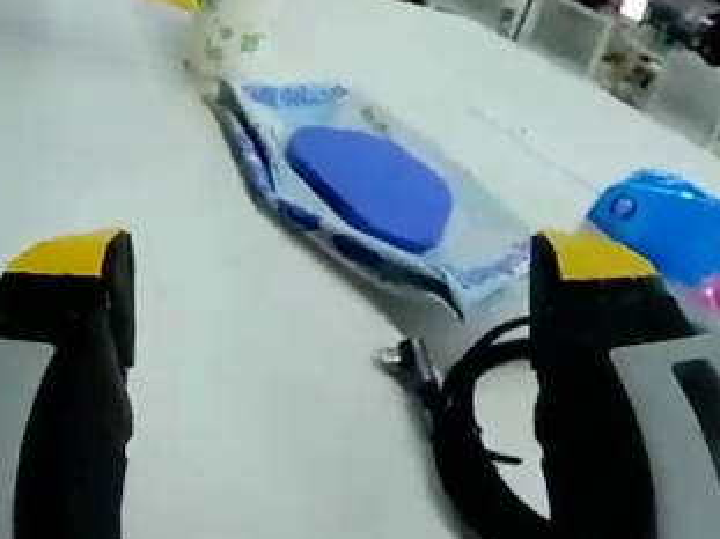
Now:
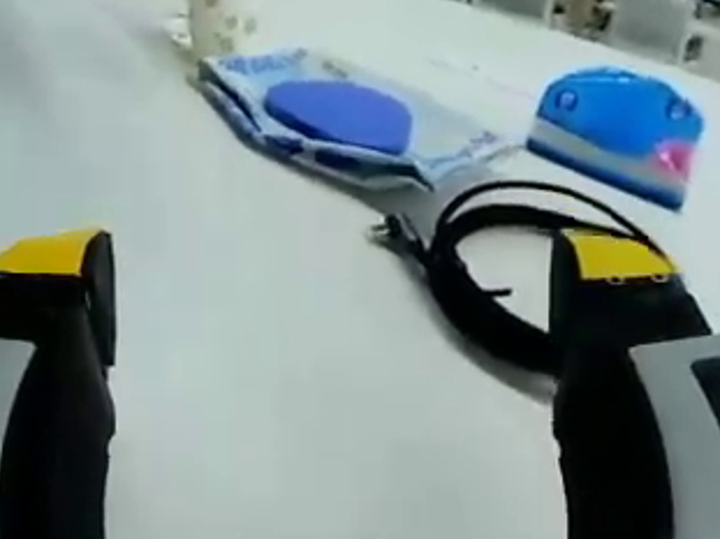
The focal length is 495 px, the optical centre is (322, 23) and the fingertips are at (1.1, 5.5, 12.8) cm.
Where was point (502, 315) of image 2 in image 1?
[505, 498]
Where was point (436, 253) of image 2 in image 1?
[449, 396]
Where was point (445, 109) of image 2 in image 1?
[489, 198]
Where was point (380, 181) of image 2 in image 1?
[402, 289]
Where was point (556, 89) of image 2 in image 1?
[615, 192]
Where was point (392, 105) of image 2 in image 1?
[431, 182]
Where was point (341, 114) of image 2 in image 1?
[371, 185]
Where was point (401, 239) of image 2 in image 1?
[414, 374]
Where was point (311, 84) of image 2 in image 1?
[344, 134]
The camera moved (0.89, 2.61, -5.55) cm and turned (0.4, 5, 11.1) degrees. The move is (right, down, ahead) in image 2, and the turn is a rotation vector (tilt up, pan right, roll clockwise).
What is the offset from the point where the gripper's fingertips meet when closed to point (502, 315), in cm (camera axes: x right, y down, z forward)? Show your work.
Same point in image 1: (505, 498)
Lens distortion: too large to triangulate
Estimated depth ≈ 14.8 cm
Right of the camera ≈ 6.5 cm
Down from the camera ≈ 10.6 cm
Offset = (right, down, depth) − fingertips = (6.5, 10.6, 14.8) − (1.1, 5.5, 12.8) = (5.4, 5.1, 2.0) cm
Would closing now pinch that exact spot? no
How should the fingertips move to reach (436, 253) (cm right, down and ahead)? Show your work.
Same point in image 1: (449, 396)
Lens distortion: too large to triangulate
Estimated depth ≈ 19.0 cm
Right of the camera ≈ 4.8 cm
Down from the camera ≈ 9.8 cm
Offset = (right, down, depth) − fingertips = (4.8, 9.8, 19.0) − (1.1, 5.5, 12.8) = (3.7, 4.3, 6.2) cm
Would closing now pinch that exact spot? no
